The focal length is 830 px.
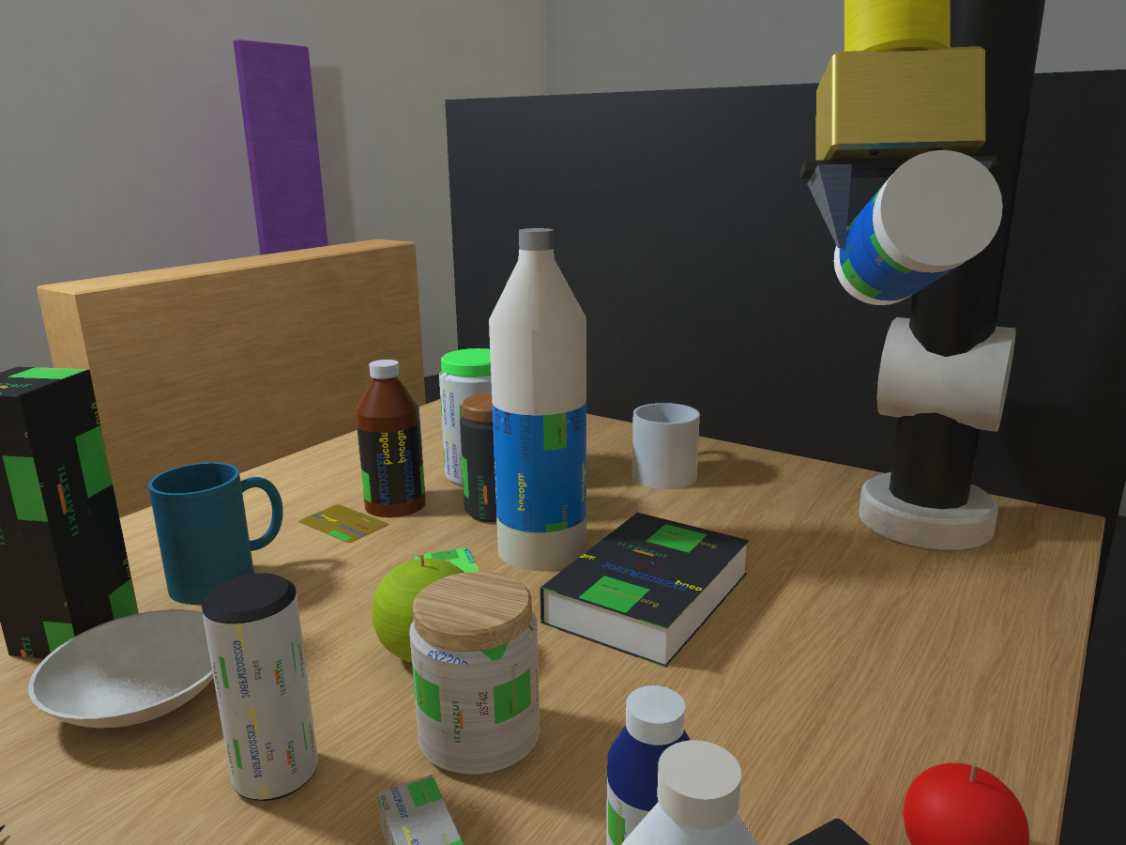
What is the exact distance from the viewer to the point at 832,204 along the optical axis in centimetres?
47.5

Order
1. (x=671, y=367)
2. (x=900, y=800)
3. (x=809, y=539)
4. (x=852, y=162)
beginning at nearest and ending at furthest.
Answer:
(x=852, y=162) → (x=900, y=800) → (x=809, y=539) → (x=671, y=367)

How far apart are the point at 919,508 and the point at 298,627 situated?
23.95 inches

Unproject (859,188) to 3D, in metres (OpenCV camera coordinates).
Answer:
(0.333, -0.262, 0.931)

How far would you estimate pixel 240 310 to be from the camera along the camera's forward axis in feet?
5.51

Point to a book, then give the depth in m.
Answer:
(645, 587), 0.687 m

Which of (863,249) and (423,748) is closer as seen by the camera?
(863,249)

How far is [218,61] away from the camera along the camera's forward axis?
11.116 ft

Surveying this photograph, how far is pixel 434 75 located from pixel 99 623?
3808mm

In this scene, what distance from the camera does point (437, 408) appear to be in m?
1.26

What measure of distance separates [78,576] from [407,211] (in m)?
3.65

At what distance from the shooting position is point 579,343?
73.6 cm

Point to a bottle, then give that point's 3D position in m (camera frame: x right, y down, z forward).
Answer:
(539, 411), at (-0.021, -0.010, 0.735)

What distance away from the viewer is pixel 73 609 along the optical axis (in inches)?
25.36

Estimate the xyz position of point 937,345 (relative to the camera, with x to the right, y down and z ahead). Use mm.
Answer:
(350, -72, 776)

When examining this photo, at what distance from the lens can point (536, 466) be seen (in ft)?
2.46

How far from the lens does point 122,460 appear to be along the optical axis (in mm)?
1530

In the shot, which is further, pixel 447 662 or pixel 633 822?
pixel 447 662

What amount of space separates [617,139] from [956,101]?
2.205 ft
